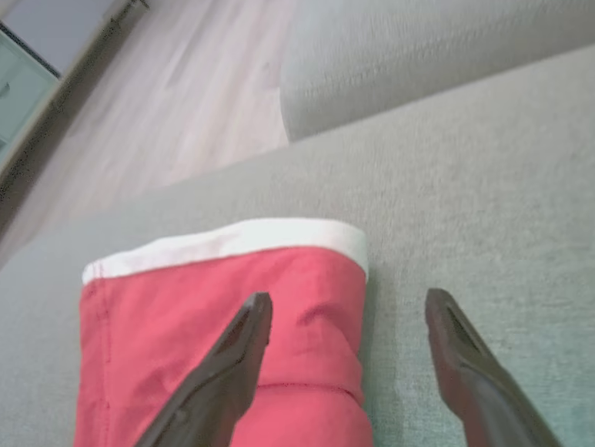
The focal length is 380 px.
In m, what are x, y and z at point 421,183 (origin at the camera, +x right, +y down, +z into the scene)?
(0.068, -0.022, 0.206)

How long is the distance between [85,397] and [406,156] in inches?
8.51

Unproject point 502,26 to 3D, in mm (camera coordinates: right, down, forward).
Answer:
(178, -171, 330)

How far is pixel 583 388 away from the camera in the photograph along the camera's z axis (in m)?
0.112

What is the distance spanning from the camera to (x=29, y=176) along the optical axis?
2.074 metres

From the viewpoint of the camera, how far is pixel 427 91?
37.8 cm

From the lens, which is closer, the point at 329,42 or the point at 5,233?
the point at 329,42

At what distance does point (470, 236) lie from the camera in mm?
169

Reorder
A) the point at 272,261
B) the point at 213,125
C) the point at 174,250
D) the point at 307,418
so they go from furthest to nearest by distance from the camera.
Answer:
the point at 213,125 > the point at 174,250 > the point at 272,261 > the point at 307,418

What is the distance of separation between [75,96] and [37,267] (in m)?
2.358

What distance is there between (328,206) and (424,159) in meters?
0.063

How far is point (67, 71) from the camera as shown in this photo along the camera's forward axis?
2.164 meters

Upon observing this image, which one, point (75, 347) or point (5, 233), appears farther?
point (5, 233)

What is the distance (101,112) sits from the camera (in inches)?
78.32

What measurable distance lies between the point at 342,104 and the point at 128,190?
43.98 inches

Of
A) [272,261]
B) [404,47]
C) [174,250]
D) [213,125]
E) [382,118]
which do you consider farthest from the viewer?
[213,125]

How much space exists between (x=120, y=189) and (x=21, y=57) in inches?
44.06

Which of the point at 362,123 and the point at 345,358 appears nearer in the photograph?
the point at 345,358

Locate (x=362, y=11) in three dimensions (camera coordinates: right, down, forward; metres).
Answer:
(0.069, -0.219, 0.415)

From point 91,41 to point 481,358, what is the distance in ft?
8.901

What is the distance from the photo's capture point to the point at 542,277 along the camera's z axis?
140 mm

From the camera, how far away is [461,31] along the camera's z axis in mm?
347

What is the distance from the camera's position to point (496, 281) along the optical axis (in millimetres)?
149
